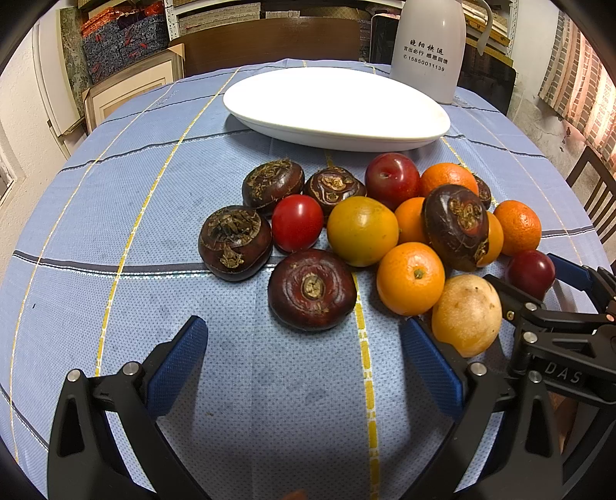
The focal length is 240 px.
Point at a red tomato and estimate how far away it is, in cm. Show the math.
Position in the image: (297, 222)
Endpoints: (272, 229), (323, 216)
Span in the image = sqrt((323 - 272)^2 + (229 - 216)^2) = 53 px
Actual span ≈ 2.9 cm
Depth = focal length * actual span / span in the image = 240 * 2.9 / 53 = 13.1 cm
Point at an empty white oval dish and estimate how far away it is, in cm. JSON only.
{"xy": [335, 106], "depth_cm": 25.3}
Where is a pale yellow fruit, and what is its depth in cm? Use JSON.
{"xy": [467, 314], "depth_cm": 8.6}
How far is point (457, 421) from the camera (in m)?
0.043
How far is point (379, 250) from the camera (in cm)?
10.8
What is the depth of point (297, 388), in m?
0.097
